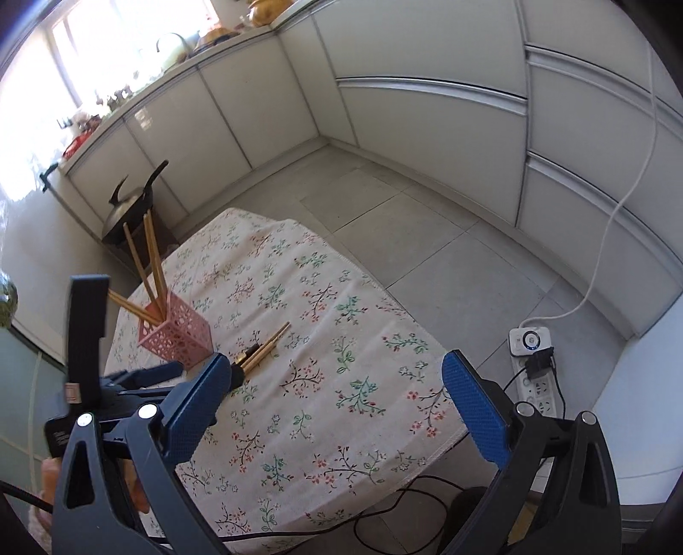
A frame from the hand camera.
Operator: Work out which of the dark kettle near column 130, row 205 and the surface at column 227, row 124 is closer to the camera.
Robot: The dark kettle near column 130, row 205.
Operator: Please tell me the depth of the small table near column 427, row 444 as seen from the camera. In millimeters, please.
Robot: 208 mm.
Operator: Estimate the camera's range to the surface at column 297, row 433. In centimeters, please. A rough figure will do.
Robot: 25 cm.
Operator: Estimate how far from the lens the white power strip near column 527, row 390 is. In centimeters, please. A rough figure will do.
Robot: 37 cm.
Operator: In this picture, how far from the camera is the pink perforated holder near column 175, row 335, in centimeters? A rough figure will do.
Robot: 30 cm.
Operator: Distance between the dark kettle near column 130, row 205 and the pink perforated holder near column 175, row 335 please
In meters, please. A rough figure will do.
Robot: 0.82 m.
